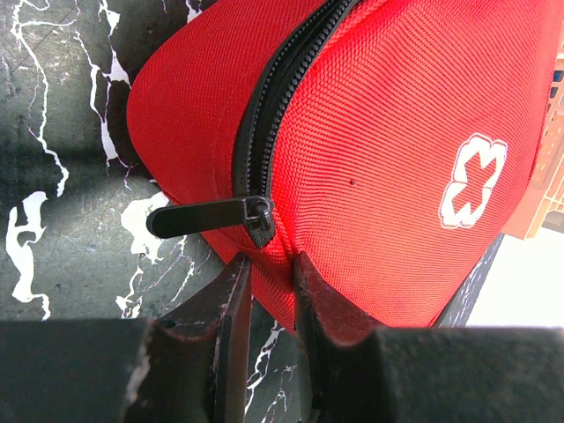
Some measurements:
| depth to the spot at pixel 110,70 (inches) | 5.7 |
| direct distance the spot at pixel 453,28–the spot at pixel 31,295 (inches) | 8.6 |
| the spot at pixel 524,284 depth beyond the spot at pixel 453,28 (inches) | 25.3 |
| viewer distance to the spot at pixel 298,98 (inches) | 4.4 |
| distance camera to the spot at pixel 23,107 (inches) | 5.1 |
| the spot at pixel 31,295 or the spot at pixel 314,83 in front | spot at pixel 314,83 |
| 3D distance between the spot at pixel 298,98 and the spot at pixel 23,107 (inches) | 4.1 |
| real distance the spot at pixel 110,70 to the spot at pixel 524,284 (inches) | 36.7 |
